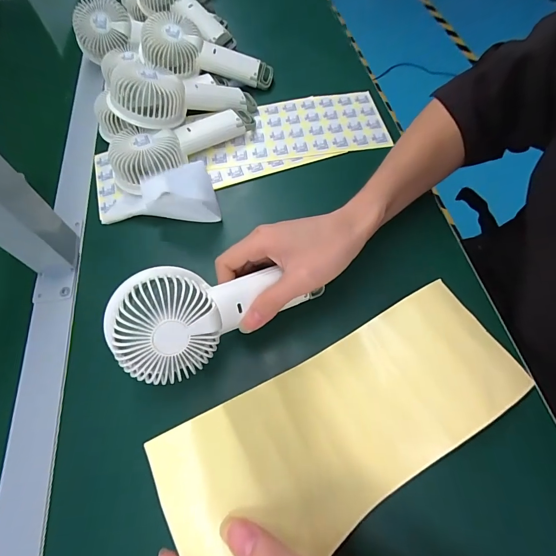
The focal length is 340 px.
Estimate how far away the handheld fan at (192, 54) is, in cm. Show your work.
Edge pixels: (141, 31), (273, 77)
Real span ≈ 19.9 cm
Apparent span = √((273 − 141)² + (77 − 31)²) = 140 px
Distance = focal length × real span ÷ apparent span = 340 × 19.9 ÷ 140 = 48.3 cm
